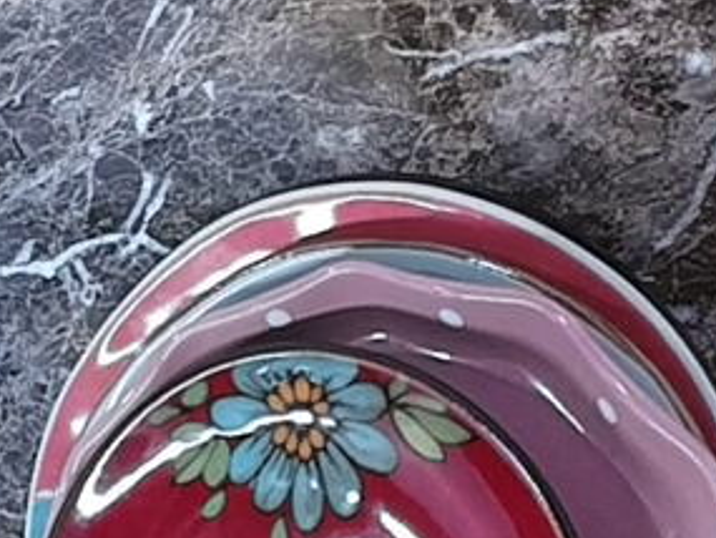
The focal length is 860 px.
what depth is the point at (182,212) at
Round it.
0.30 meters
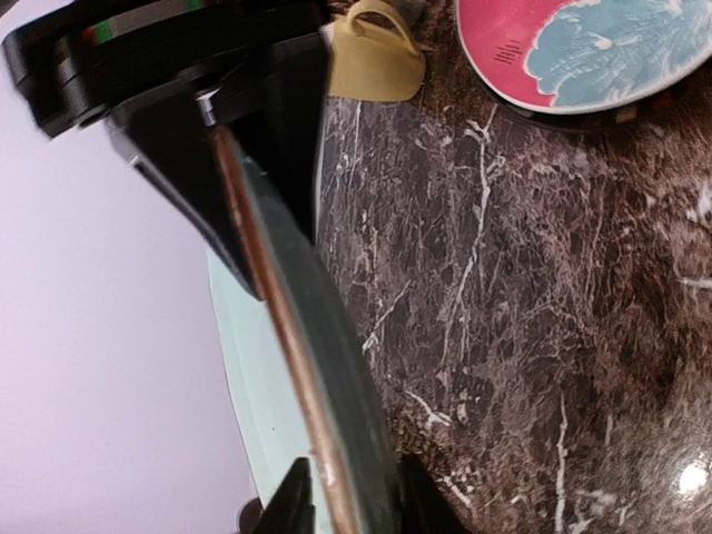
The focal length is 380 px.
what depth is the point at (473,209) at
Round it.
0.28 meters
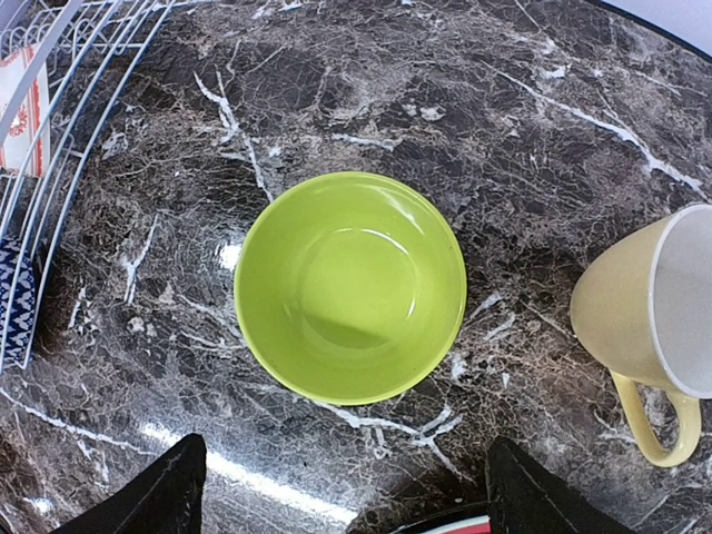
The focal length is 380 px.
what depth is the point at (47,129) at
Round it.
0.29 meters
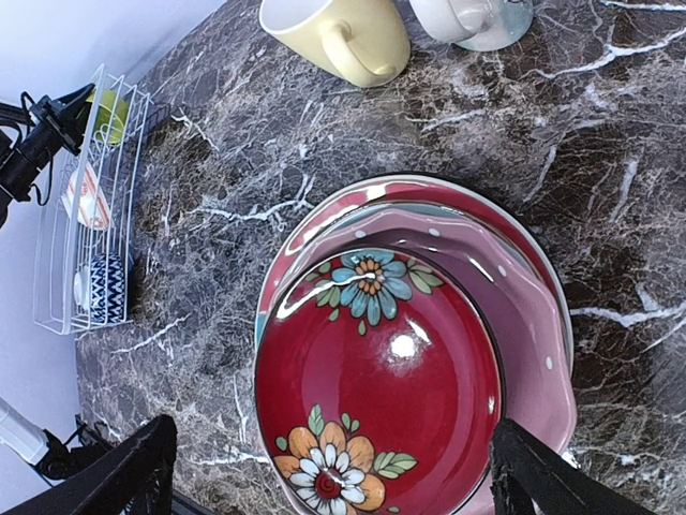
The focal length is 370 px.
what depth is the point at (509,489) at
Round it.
0.08 meters
